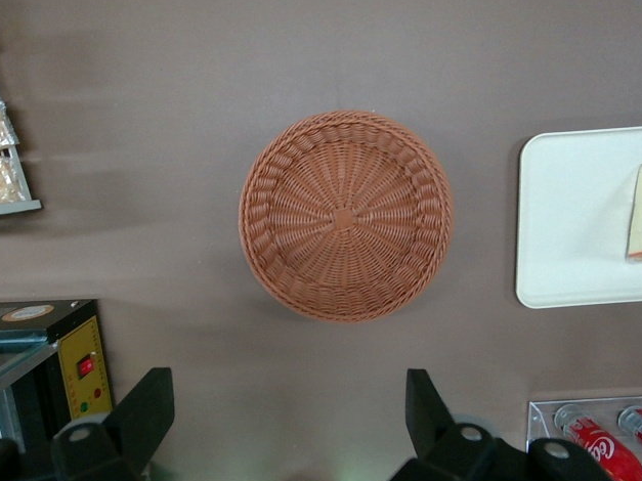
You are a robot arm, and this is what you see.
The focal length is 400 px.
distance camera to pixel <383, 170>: 22.6 inches
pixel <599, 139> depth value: 22.6 inches
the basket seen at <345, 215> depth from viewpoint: 23.3 inches
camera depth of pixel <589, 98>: 22.2 inches
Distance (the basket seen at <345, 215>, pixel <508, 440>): 19.1 inches
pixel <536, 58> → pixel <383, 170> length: 10.3 inches
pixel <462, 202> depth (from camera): 23.4 inches
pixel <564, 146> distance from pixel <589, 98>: 2.8 inches
